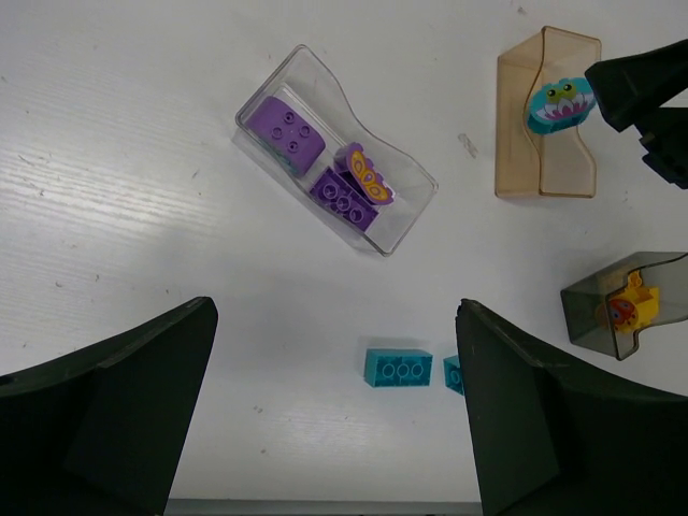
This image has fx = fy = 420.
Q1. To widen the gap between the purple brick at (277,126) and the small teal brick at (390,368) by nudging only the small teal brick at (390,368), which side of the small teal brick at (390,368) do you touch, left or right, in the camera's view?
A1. Left

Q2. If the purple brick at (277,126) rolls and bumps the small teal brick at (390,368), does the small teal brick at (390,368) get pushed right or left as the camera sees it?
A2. Right

